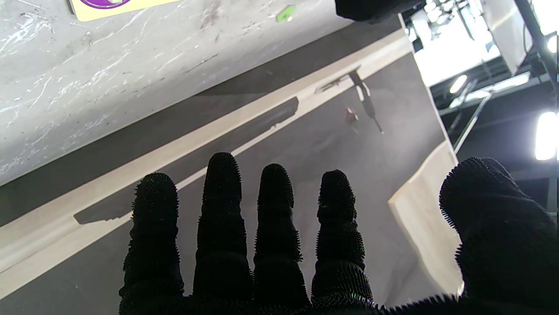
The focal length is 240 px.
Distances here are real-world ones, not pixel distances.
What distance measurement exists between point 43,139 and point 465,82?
4.33 m

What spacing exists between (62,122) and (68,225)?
0.659 feet

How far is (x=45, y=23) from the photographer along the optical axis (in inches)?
7.07

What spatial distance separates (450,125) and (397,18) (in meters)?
3.06

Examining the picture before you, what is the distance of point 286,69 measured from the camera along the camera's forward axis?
28.67 inches

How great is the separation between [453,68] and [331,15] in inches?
141.64

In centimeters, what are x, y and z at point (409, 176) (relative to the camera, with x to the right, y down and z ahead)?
(51.7, 6.3, 92.1)

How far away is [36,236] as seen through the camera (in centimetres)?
38.9

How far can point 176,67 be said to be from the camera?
0.38 meters

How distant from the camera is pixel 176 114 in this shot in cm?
54.7

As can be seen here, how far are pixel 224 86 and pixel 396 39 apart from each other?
796mm

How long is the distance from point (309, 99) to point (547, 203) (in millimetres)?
3747

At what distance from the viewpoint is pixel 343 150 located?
30.96 inches

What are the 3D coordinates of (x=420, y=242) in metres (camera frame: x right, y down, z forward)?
(0.552, 0.312, 0.905)

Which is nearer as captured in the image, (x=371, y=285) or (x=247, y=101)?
(x=247, y=101)

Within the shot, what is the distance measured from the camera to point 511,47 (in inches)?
92.00

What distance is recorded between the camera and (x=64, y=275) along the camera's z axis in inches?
15.84

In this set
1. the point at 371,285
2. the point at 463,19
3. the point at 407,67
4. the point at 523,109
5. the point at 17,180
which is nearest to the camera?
the point at 17,180

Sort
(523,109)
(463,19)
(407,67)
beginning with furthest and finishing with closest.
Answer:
1. (523,109)
2. (463,19)
3. (407,67)

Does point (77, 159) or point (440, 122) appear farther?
point (440, 122)

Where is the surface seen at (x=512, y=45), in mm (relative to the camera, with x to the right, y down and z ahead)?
(2357, -1141, 2333)

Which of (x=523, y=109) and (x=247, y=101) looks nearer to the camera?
(x=247, y=101)

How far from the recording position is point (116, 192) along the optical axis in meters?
0.46
